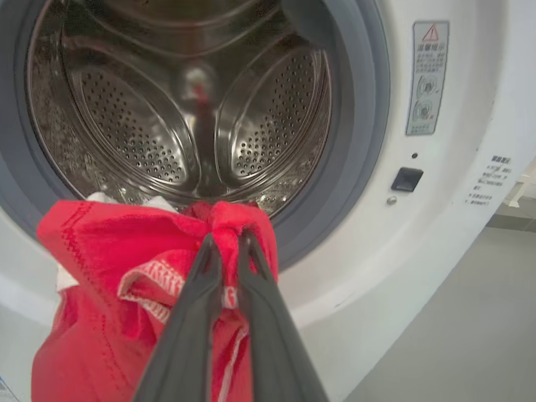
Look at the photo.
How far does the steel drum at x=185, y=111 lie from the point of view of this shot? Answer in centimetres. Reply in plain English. From the viewpoint of this photo, the steel drum at x=185, y=111 is 54.5 centimetres away.
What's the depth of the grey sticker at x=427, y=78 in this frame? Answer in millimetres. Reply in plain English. The distance from the camera to the grey sticker at x=427, y=78 is 196 millimetres.
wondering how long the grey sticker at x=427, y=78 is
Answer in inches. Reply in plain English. In the real world, the longest dimension of the grey sticker at x=427, y=78 is about 3.2 inches.
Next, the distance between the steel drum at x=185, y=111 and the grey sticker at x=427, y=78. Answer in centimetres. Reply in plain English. The straight-line distance between the steel drum at x=185, y=111 and the grey sticker at x=427, y=78 is 43.6 centimetres.
